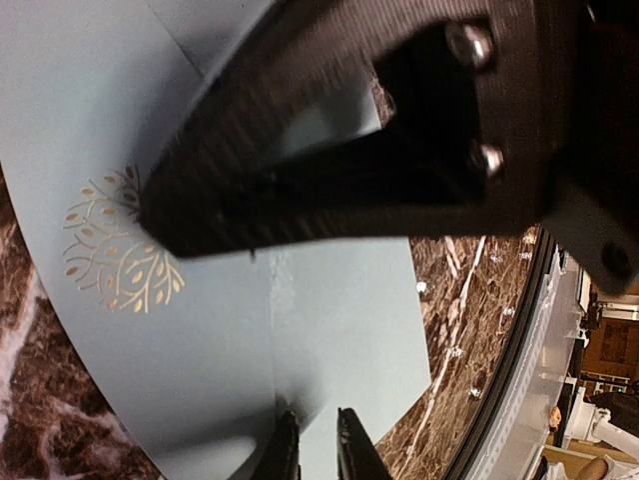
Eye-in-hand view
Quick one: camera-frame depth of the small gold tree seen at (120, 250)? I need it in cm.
7 centimetres

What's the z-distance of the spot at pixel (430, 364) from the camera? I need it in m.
0.15 metres

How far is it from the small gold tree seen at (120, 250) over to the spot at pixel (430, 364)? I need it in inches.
5 inches

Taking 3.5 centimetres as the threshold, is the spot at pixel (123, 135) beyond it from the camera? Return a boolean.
True

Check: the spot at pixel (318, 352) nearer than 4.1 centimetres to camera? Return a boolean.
False

